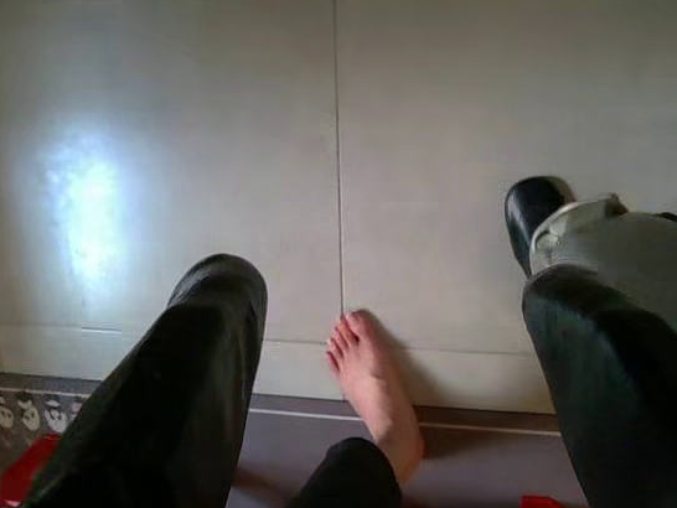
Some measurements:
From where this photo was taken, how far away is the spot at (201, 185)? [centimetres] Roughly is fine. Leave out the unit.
67
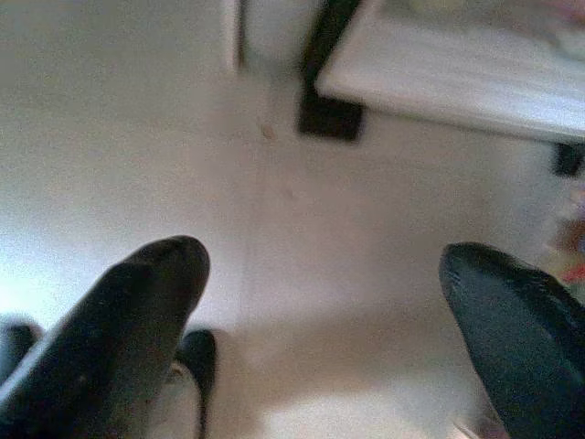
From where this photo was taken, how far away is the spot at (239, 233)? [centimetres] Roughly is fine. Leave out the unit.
58
